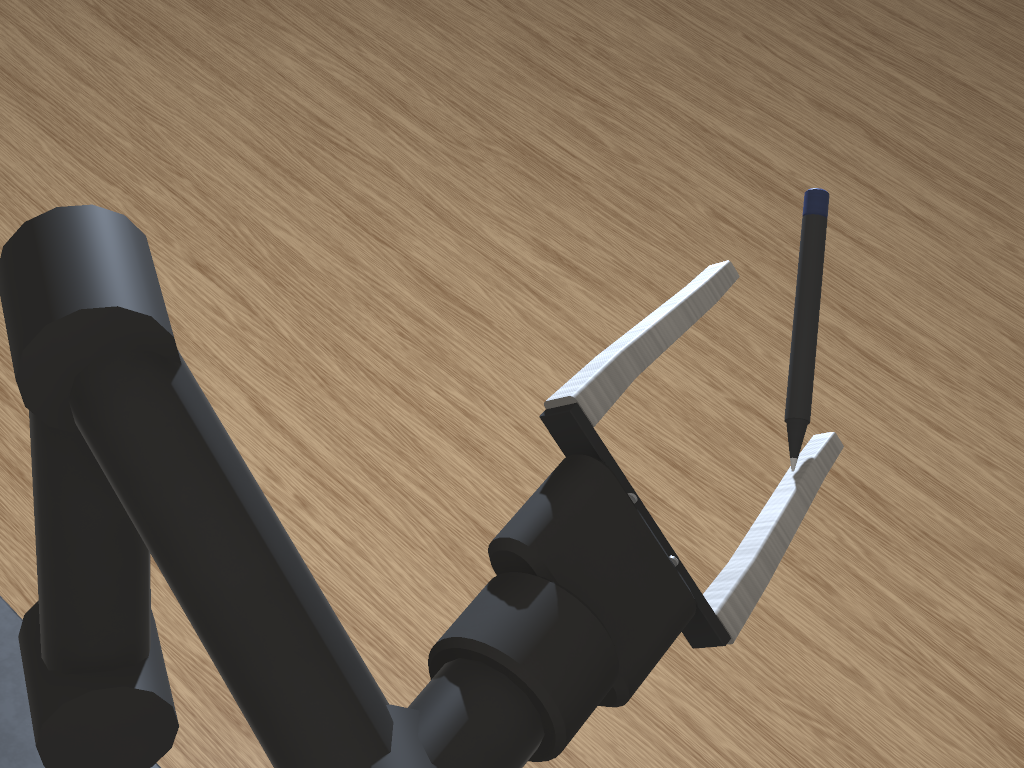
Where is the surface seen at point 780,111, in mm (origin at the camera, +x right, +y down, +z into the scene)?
(450, -457, 3576)

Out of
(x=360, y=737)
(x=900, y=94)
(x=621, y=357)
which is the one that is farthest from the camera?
(x=900, y=94)

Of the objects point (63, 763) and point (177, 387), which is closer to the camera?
point (177, 387)

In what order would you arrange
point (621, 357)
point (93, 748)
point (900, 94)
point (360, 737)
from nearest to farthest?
1. point (360, 737)
2. point (621, 357)
3. point (93, 748)
4. point (900, 94)

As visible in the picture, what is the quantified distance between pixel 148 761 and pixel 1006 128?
289.5cm

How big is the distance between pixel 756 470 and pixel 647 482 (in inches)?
6.11

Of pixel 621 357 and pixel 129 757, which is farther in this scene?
pixel 129 757

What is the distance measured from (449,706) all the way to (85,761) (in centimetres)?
23.7

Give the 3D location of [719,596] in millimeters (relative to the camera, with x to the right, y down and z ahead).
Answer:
(90, 92, 926)

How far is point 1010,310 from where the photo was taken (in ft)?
10.489

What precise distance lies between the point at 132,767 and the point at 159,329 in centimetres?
25.3

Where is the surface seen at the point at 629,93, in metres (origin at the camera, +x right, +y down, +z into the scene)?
(0.196, -0.485, 3.562)

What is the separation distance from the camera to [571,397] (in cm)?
88.2

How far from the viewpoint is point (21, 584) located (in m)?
2.501

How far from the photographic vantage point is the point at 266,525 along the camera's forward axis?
816 mm

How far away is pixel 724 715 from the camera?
247.4 cm

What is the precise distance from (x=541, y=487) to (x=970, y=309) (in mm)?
2409

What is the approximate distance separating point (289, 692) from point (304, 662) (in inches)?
0.49

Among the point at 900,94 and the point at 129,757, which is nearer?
the point at 129,757

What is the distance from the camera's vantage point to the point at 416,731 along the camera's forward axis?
2.630 feet

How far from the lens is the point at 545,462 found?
279.0 centimetres

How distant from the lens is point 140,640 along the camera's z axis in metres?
0.955

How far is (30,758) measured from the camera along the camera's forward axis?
1.146 metres
